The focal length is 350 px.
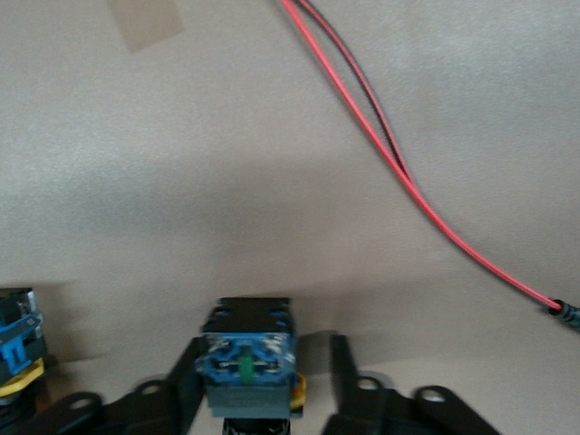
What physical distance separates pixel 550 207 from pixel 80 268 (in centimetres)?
19.9

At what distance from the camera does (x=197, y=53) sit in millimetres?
130

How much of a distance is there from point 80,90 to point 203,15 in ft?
0.185

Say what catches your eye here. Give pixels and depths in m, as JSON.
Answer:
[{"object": "button", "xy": [247, 363], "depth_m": 0.129}]

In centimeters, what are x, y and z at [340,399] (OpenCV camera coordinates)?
(1.6, 6.1, 12.0)

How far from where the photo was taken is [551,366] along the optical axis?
0.504ft

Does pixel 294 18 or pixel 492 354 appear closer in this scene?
pixel 294 18

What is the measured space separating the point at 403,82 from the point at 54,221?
154 millimetres

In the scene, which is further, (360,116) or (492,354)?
(492,354)

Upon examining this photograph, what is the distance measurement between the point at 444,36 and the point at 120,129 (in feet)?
0.417

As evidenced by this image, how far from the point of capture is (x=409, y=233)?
143 millimetres

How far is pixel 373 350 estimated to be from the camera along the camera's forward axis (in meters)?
0.157

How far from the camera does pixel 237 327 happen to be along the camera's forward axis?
131mm

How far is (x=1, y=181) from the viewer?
0.483 ft

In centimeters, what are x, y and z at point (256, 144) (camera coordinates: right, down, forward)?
(-1.4, -3.0, 13.7)

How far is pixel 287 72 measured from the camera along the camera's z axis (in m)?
0.130

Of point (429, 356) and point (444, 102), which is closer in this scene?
point (444, 102)

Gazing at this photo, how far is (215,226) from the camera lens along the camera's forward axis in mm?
147
